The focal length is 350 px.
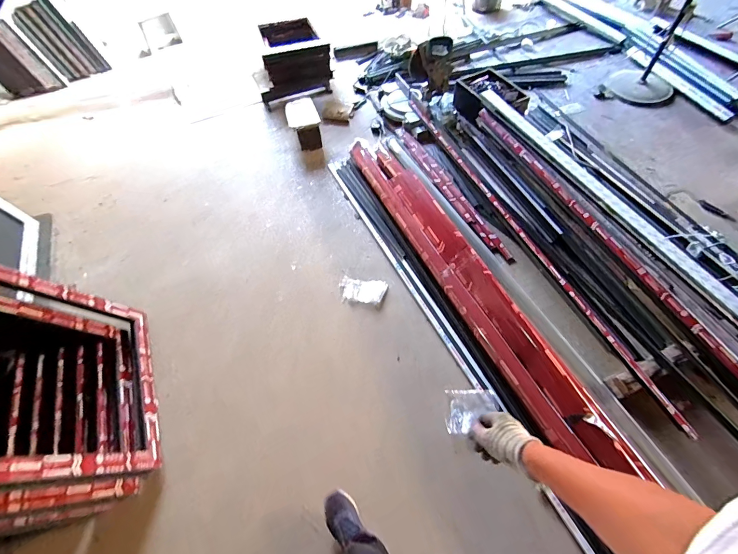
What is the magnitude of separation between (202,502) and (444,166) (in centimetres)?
203.5

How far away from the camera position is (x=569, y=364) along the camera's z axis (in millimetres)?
1517

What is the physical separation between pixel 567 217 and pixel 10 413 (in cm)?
261.4

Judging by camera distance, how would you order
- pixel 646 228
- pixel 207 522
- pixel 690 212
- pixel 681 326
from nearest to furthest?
pixel 207 522
pixel 681 326
pixel 646 228
pixel 690 212

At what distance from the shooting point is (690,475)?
4.107ft

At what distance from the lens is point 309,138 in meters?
2.275

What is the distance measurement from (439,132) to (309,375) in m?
1.637

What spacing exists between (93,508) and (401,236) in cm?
168.8

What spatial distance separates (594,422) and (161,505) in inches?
62.93

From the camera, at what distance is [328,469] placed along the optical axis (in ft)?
4.836

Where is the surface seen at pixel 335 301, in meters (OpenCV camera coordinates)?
(-0.163, 0.120, 1.754)

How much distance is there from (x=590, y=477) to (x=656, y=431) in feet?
4.043

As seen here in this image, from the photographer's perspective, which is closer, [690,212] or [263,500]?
[263,500]

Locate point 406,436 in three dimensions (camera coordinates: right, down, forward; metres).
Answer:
(0.155, 0.663, 1.470)

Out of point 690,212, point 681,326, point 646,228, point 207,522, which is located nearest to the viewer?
point 207,522

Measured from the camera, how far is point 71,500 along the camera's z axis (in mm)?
1114

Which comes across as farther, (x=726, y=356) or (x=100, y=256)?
(x=100, y=256)

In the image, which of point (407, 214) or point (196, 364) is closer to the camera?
point (196, 364)

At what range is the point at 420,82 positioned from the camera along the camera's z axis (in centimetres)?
249.1

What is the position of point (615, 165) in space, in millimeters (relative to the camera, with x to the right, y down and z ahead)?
(1545, -700, 2225)

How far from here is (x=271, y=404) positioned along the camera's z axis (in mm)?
1573

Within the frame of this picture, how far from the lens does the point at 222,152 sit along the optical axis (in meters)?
2.469

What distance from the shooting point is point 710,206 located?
1.921 metres
